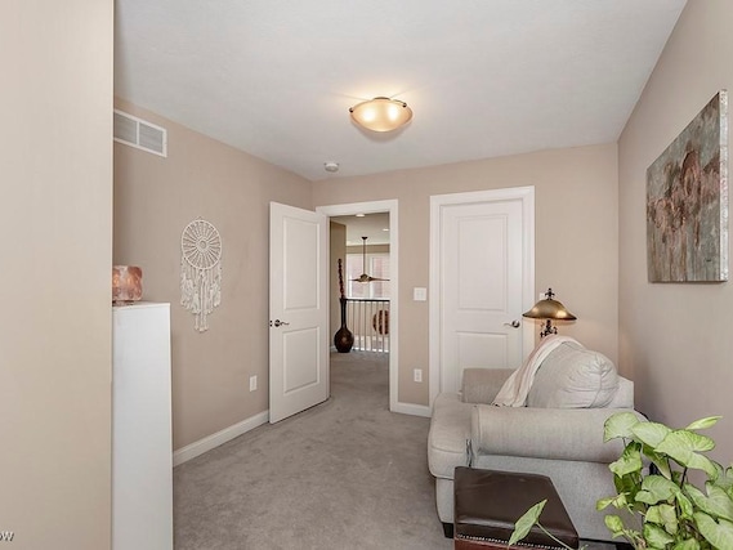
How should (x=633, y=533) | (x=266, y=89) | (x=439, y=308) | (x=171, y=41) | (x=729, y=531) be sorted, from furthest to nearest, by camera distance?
1. (x=439, y=308)
2. (x=266, y=89)
3. (x=171, y=41)
4. (x=633, y=533)
5. (x=729, y=531)

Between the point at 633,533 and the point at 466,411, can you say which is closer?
the point at 633,533

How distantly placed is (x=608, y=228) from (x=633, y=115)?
92 centimetres

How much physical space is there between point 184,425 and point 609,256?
353 centimetres

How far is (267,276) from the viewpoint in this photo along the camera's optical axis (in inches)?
145

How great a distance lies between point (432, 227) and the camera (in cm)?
386

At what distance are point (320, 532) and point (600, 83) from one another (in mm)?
2906

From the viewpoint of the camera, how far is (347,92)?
92.7 inches

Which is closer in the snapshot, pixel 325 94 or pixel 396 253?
pixel 325 94

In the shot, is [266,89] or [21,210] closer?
[21,210]

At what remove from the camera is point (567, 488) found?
6.25ft

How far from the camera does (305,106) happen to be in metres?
2.54

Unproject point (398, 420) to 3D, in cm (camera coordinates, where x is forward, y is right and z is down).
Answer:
(373, 30, 137)

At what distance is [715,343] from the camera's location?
143 cm

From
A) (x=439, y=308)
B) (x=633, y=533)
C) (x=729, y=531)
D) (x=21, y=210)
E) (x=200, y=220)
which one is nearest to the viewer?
(x=729, y=531)

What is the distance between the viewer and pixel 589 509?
1.88 m

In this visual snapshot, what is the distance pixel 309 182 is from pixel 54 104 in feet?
11.0

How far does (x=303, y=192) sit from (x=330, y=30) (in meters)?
2.58

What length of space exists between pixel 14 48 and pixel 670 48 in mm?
2516

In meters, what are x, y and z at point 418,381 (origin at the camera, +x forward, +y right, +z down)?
(3.90, 0.50, 1.06)

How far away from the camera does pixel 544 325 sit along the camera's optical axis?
11.3 feet

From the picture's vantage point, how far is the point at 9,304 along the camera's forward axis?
1.00 m

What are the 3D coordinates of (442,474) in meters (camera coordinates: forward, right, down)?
(1.99, 0.38, 1.01)
